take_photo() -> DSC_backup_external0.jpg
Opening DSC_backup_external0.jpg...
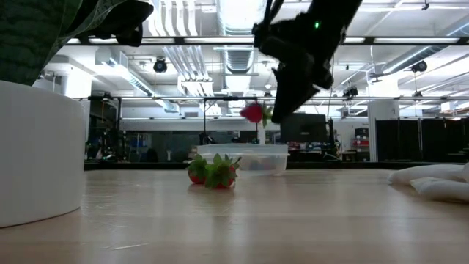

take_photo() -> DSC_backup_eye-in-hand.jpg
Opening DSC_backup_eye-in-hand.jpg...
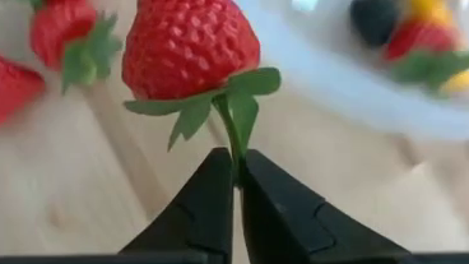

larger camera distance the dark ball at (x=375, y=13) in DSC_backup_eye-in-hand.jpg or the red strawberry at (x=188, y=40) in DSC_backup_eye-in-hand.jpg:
dark ball
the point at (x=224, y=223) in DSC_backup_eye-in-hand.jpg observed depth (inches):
2.7
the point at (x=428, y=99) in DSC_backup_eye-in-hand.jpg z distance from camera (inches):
8.5
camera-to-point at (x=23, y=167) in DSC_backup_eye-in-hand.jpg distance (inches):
6.9
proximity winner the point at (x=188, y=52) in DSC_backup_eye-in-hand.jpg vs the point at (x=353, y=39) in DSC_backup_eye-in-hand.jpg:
point at (x=188, y=52) in DSC_backup_eye-in-hand.jpg
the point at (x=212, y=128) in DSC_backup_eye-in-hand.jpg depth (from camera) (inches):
7.6
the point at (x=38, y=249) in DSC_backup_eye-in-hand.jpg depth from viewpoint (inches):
6.8
